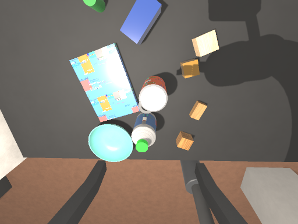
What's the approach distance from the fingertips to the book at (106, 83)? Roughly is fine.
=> roughly 324 mm
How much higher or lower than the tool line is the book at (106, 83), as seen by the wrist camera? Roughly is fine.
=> 2 mm up
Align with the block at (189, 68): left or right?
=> right
